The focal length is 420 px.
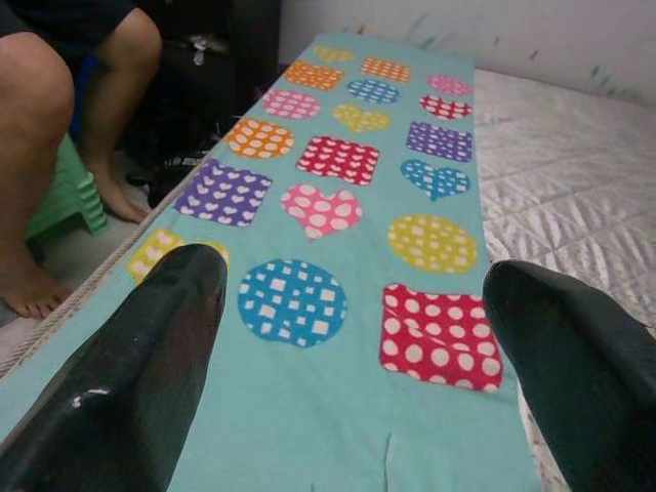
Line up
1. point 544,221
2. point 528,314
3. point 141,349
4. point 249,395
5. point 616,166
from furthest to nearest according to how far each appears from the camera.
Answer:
point 616,166 → point 544,221 → point 249,395 → point 528,314 → point 141,349

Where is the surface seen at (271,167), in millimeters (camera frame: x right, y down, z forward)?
(-107, -134, 712)

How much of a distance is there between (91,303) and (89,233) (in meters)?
0.744

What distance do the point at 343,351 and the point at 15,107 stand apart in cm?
58.7

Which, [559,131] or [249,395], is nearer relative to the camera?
[249,395]

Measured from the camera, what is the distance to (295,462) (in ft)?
1.190

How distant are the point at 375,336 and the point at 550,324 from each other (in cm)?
41.1

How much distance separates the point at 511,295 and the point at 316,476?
32.9 cm

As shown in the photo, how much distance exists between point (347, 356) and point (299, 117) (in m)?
0.565

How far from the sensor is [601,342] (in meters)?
0.064

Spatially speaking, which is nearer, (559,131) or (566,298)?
(566,298)

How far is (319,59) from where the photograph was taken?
110.3 centimetres

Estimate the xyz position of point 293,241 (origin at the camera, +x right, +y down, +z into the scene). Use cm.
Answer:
(-5.6, -0.6, 58.2)

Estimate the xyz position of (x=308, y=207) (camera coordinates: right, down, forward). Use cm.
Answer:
(-4.0, -5.9, 64.4)

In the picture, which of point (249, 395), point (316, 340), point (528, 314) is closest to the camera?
point (528, 314)

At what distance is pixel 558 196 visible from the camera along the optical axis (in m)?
0.780

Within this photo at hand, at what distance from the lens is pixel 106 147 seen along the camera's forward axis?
1013mm

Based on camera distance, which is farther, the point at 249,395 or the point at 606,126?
the point at 606,126

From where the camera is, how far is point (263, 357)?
0.439m

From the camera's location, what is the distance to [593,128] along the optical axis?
106.8 centimetres

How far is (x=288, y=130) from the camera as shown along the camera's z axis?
0.813 m

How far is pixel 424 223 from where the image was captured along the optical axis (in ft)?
2.144

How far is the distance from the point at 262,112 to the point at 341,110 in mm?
175
